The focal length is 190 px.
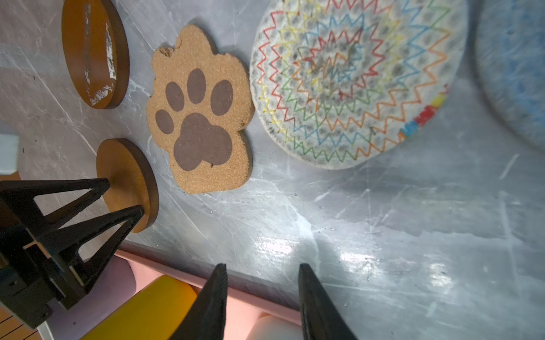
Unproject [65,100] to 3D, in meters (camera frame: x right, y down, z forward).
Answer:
(-0.286, -0.086, 0.272)

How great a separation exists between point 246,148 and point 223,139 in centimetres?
2.1

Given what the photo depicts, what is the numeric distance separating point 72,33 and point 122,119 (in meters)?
0.100

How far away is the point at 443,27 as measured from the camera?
0.272 ft

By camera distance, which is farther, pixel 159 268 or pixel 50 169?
pixel 50 169

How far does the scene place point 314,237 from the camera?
0.447 feet

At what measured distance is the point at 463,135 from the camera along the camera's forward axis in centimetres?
8.8

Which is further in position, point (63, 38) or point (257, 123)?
point (63, 38)

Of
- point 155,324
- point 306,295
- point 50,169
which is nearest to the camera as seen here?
point 306,295

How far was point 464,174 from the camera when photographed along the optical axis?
91 millimetres

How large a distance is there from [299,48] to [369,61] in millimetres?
38

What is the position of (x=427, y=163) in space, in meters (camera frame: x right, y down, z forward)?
(0.082, -0.001, 0.097)

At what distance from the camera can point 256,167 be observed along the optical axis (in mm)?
146

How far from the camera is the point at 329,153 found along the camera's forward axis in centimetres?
11.2

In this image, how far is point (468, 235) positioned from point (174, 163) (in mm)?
209

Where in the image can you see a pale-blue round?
(513, 74)

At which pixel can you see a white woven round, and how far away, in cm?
(353, 74), 10.0 cm

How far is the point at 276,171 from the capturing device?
13.9 centimetres

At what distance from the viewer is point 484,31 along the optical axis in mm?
80
